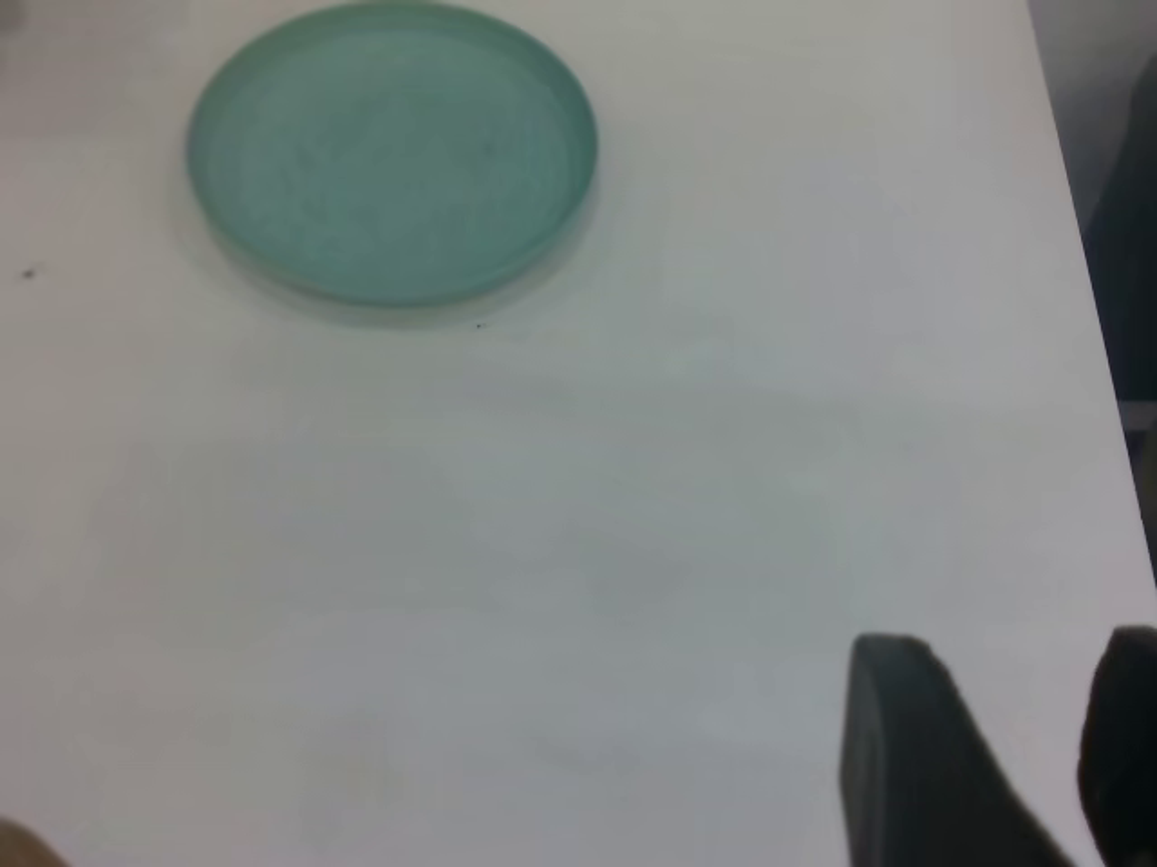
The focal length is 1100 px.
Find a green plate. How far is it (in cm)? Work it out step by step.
Pixel: (391, 154)
Edge pixels: (188, 154), (595, 154)
Size in the image = 595 - 188 = 407 px
Real size: about 20.7 cm
Distance from the camera = focal length * real size / size in the image = 1100 * 20.7 / 407 = 55.9 cm
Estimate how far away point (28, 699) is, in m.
0.43
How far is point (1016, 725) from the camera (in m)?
0.44
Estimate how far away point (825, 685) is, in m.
0.44
